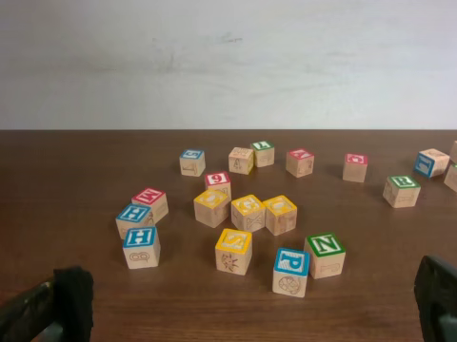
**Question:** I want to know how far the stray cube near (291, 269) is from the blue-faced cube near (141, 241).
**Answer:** 0.149 m

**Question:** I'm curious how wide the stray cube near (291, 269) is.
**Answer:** 0.029 m

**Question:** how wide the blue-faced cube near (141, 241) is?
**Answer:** 0.034 m

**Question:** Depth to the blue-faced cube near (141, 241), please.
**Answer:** 0.306 m

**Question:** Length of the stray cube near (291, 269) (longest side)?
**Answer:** 0.041 m

